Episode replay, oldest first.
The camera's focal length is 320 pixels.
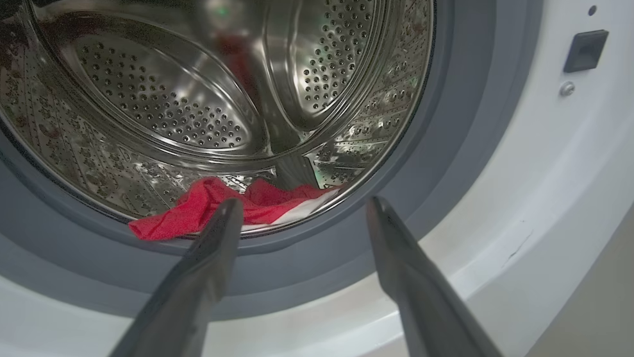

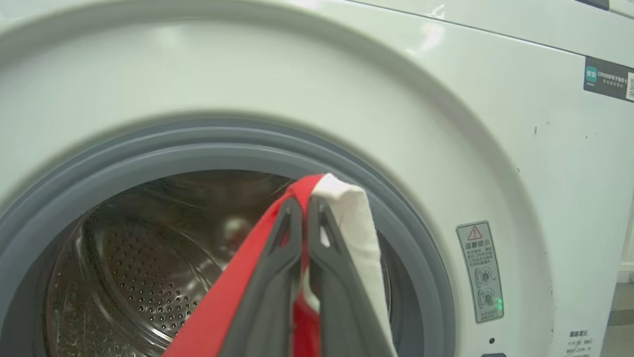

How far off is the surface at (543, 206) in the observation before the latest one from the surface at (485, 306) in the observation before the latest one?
10.2 centimeters
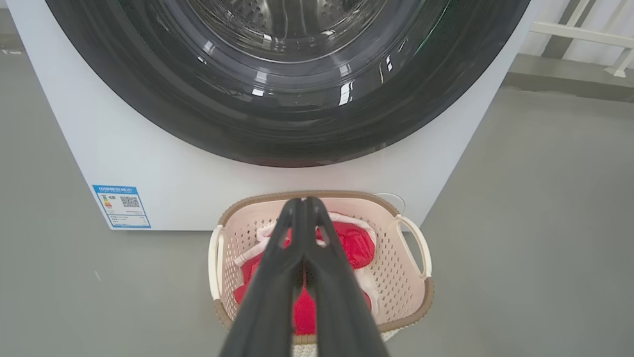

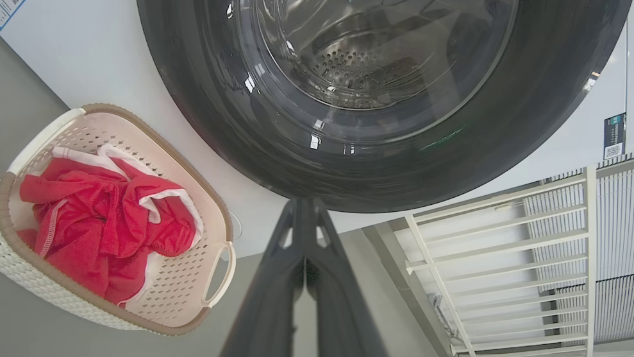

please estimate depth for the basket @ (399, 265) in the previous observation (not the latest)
49.2 centimeters
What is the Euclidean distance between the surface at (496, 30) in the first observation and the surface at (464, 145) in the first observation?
6.3 centimeters
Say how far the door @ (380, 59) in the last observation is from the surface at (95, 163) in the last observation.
40.5 centimeters
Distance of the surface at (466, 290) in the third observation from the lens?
58.0 centimeters
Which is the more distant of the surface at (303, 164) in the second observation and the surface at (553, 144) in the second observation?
The surface at (553, 144) in the second observation
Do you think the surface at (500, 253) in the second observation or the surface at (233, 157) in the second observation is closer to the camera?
The surface at (233, 157) in the second observation
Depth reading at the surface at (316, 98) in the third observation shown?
39.3 centimeters
